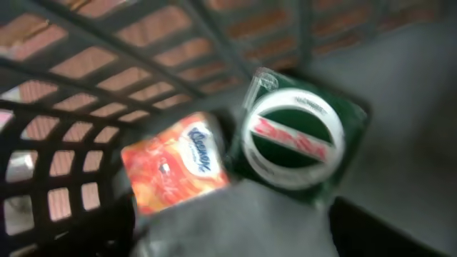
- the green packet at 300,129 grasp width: 66 mm
